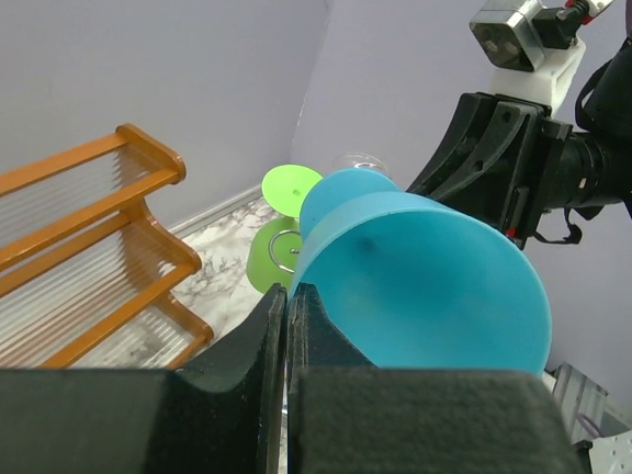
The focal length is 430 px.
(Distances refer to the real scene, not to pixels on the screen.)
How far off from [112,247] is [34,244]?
0.299 meters

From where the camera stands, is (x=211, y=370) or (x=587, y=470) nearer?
(x=211, y=370)

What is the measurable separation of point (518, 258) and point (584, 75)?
0.639m

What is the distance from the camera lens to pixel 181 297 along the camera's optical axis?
73.1 centimetres

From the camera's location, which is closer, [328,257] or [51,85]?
[328,257]

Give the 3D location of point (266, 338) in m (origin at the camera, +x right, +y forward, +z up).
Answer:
(-0.011, 0.093, -0.022)

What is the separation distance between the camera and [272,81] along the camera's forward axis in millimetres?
831

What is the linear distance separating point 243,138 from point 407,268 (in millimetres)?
729

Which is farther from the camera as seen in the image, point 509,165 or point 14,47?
point 14,47

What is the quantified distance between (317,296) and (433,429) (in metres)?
0.096

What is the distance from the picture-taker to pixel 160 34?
57.8 centimetres

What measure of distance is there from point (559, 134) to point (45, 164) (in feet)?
1.569

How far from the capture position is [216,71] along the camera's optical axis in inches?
27.61

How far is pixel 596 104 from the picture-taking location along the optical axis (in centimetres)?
29.6

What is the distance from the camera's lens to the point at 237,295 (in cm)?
76.6

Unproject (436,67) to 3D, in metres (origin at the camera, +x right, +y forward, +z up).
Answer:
(0.214, 0.767, 0.302)

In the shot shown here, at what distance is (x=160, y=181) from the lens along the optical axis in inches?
19.11

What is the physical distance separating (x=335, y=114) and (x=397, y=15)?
237 mm

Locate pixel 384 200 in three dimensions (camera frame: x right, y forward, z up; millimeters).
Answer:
(24, 154, 13)

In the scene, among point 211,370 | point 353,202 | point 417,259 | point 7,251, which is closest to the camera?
point 211,370

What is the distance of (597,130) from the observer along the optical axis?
301 mm

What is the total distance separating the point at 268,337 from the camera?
0.309 feet

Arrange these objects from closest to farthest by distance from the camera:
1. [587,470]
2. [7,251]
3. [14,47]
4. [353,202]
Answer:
[353,202] → [7,251] → [14,47] → [587,470]
